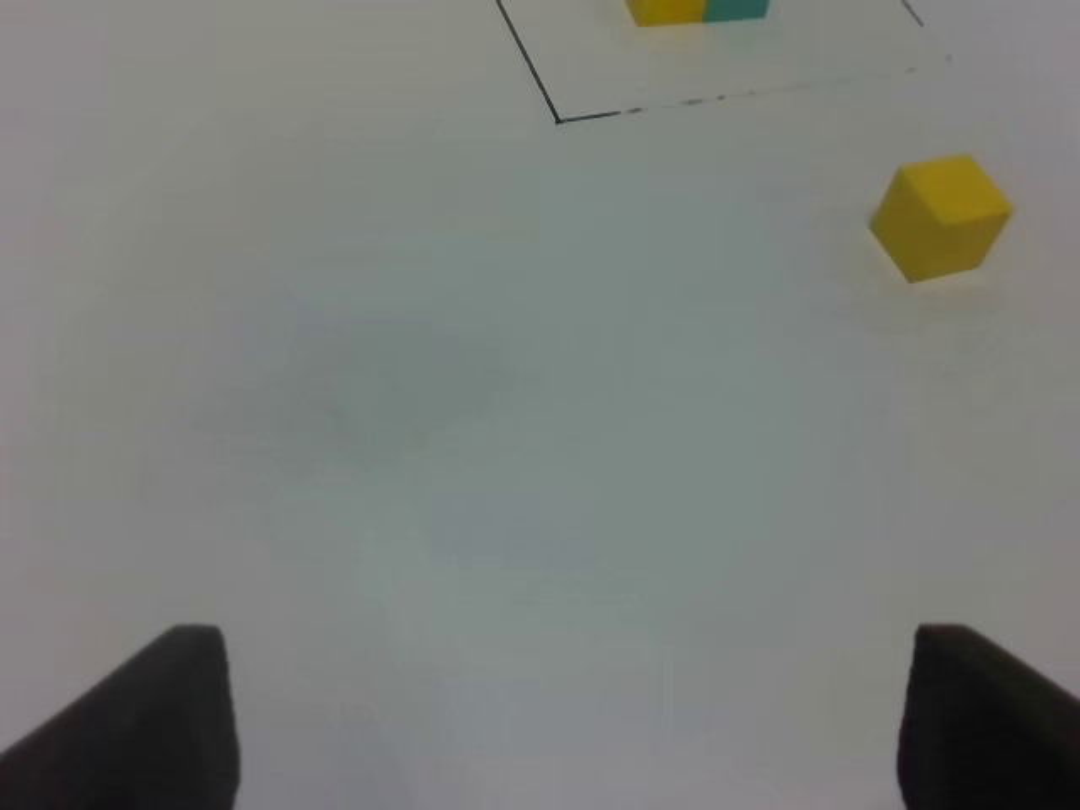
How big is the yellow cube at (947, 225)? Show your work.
True size: about 5.7 cm
Endpoints: (904, 167), (976, 265)
Size in pixels = sqrt((976 - 904)^2 + (265 - 167)^2) = 122 px
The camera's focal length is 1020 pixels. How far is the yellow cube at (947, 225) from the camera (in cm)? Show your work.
Depth = focal length * true size / size in pixels = 1020 * 5.7 / 122 = 47.7 cm
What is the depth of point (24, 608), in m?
0.344
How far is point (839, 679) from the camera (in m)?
0.357
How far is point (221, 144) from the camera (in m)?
0.480
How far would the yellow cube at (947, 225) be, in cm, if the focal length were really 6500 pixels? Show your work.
Depth = focal length * true size / size in pixels = 6500 * 5.7 / 122 = 303.7 cm
